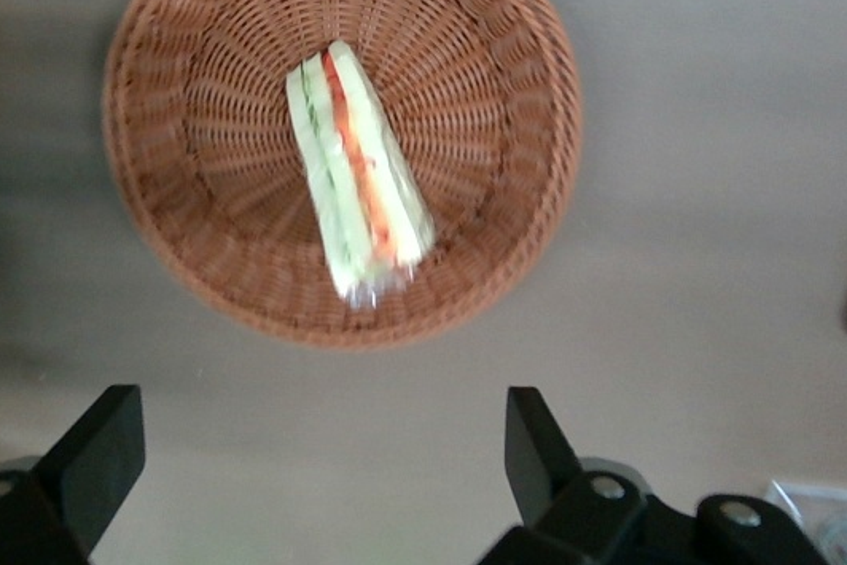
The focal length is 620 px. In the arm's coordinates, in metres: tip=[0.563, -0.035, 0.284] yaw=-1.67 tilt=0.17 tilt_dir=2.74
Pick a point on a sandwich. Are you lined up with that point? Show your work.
Sandwich: pixel (355, 169)
Spot straight below the gripper: (367, 183)
Gap right in the image ≈ -0.007 m
Gap up in the image ≈ 0.005 m
Image right, in the arm's axes = (cos(yaw), sin(yaw)) = (cos(-1.67), sin(-1.67)) = (-0.099, -0.995)
Image up, in the arm's axes = (-sin(yaw), cos(yaw)) = (0.995, -0.099)
Move = gap right · image right + gap up · image up = -0.007 · (-0.099, -0.995) + 0.005 · (0.995, -0.099) = (0.006, 0.006) m
New position = tip + move = (0.563, -0.035) + (0.006, 0.006) = (0.569, -0.029) m
Length of the move = √(0.006² + 0.006²) = 0.008 m
Lined up (within 0.02 m)? 0.008 < 0.02, so yes
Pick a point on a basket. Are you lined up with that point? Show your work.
Basket: pixel (204, 15)
Spot straight below the gripper: (367, 183)
Gap right in the image ≈ -0.107 m
Gap up in the image ≈ 0.088 m
Image right, in the arm's axes = (cos(yaw), sin(yaw)) = (cos(-1.67), sin(-1.67)) = (-0.099, -0.995)
Image up, in the arm's axes = (-sin(yaw), cos(yaw)) = (0.995, -0.099)
Move = gap right · image right + gap up · image up = -0.107 · (-0.099, -0.995) + 0.088 · (0.995, -0.099) = (0.098, 0.098) m
New position = tip + move = (0.563, -0.035) + (0.098, 0.098) = (0.661, 0.063) m
Length of the move = √(0.098² + 0.098²) = 0.139 m
Lined up (within 0.02 m)? 0.139 ≥ 0.02, so no
